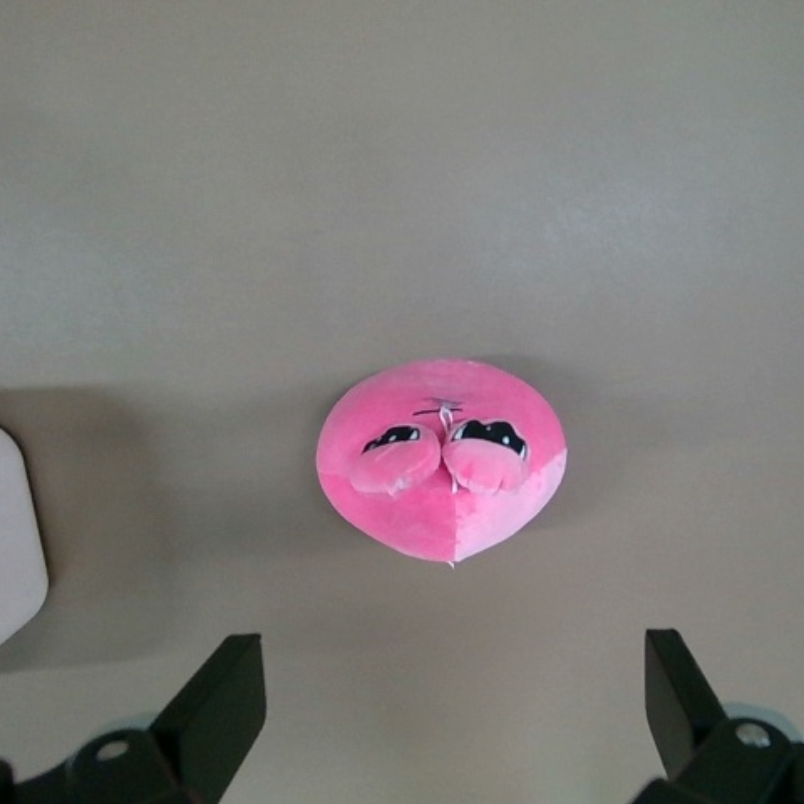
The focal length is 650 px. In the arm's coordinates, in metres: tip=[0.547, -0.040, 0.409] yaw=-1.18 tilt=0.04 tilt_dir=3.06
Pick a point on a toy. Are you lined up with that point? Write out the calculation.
Toy: at (446, 461)
Where the gripper would land: (483, 445)
Gap right in the image ≈ -0.023 m
Gap up in the image ≈ -0.011 m
Image right, in the arm's axes = (cos(yaw), sin(yaw)) = (cos(-1.18), sin(-1.18)) = (0.381, -0.925)
Image up, in the arm's axes = (-sin(yaw), cos(yaw)) = (0.925, 0.381)
Move = gap right * image right + gap up * image up = -0.023 * (0.381, -0.925) + (-0.011) * (0.925, 0.381) = (-0.019, 0.017) m
New position = tip + move = (0.547, -0.040) + (-0.019, 0.017) = (0.528, -0.023) m
Length of the move = sqrt((-0.019)^2 + 0.017^2) = 0.025 m
Lined up (within 0.02 m)? 0.025 >= 0.02, so no
